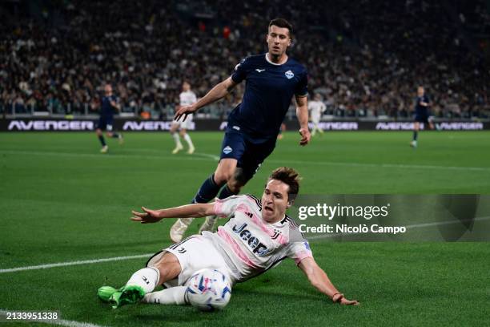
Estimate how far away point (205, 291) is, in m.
5.238
